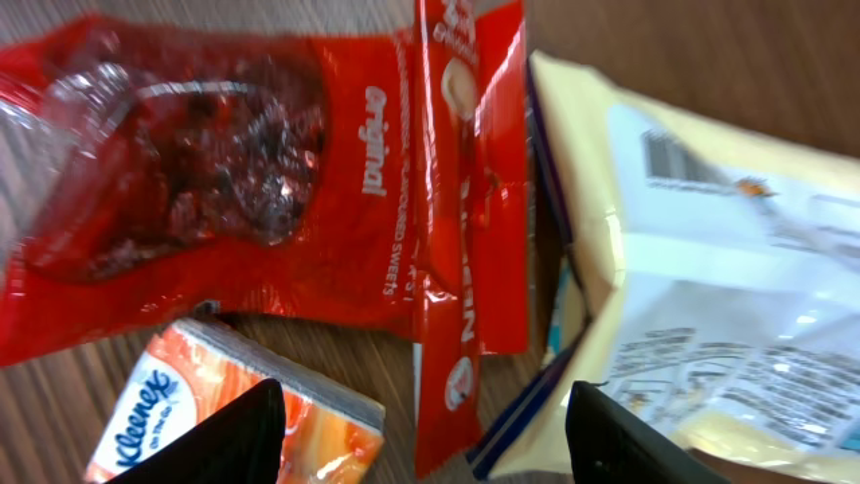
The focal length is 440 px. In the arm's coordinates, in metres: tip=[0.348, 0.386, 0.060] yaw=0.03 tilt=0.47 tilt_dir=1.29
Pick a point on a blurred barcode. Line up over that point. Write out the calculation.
Blurred barcode: pixel (671, 153)
Where the gripper would land: (412, 372)
Gap right in the picture ≈ 0.074 m
Gap up in the picture ≈ 0.061 m
Picture right, in the arm's axes = (cos(yaw), sin(yaw)) = (cos(0.03), sin(0.03)) = (1.000, 0.030)
Picture up, in the arm's axes = (-sin(yaw), cos(yaw)) = (-0.030, 1.000)
Move = gap right × picture right + gap up × picture up = 0.074 × (1.000, 0.030) + 0.061 × (-0.030, 1.000) = (0.072, 0.063) m
New position = tip + move = (0.348, 0.386) + (0.072, 0.063) = (0.420, 0.449) m
Distance to move = √(0.072² + 0.063²) = 0.096 m
Already lined up (within 0.02 m)? 0.096 ≥ 0.02, so no
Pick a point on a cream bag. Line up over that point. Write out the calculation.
Cream bag: pixel (711, 269)
Where the gripper would land: (412, 372)
Gap right in the picture ≈ 0.084 m
Gap up in the picture ≈ 0.028 m
Picture right, in the arm's axes = (cos(yaw), sin(yaw)) = (cos(0.03), sin(0.03)) = (1.000, 0.030)
Picture up, in the arm's axes = (-sin(yaw), cos(yaw)) = (-0.030, 1.000)
Move = gap right × picture right + gap up × picture up = 0.084 × (1.000, 0.030) + 0.028 × (-0.030, 1.000) = (0.083, 0.031) m
New position = tip + move = (0.348, 0.386) + (0.083, 0.031) = (0.431, 0.417) m
Distance to move = √(0.083² + 0.031²) = 0.089 m
Already lined up (within 0.02 m)? 0.089 ≥ 0.02, so no
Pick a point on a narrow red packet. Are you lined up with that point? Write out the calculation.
Narrow red packet: pixel (442, 205)
Where the gripper would land: (412, 372)
Gap right in the picture ≈ 0.008 m
Gap up in the picture ≈ 0.046 m
Picture right, in the arm's axes = (cos(yaw), sin(yaw)) = (cos(0.03), sin(0.03)) = (1.000, 0.030)
Picture up, in the arm's axes = (-sin(yaw), cos(yaw)) = (-0.030, 1.000)
Move = gap right × picture right + gap up × picture up = 0.008 × (1.000, 0.030) + 0.046 × (-0.030, 1.000) = (0.007, 0.046) m
New position = tip + move = (0.348, 0.386) + (0.007, 0.046) = (0.355, 0.432) m
Distance to move = √(0.007² + 0.046²) = 0.047 m
Lined up (within 0.02 m)? 0.047 ≥ 0.02, so no
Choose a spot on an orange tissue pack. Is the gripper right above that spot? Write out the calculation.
Orange tissue pack: pixel (176, 402)
Where the gripper would land: (412, 372)
Gap right in the picture ≈ -0.066 m
Gap up in the picture ≈ -0.011 m
Picture right, in the arm's axes = (cos(yaw), sin(yaw)) = (cos(0.03), sin(0.03)) = (1.000, 0.030)
Picture up, in the arm's axes = (-sin(yaw), cos(yaw)) = (-0.030, 1.000)
Move = gap right × picture right + gap up × picture up = -0.066 × (1.000, 0.030) + (-0.011) × (-0.030, 1.000) = (-0.066, -0.013) m
New position = tip + move = (0.348, 0.386) + (-0.066, -0.013) = (0.282, 0.373) m
Distance to move = √((-0.066)² + (-0.013)²) = 0.067 m
Lined up (within 0.02 m)? 0.067 ≥ 0.02, so no
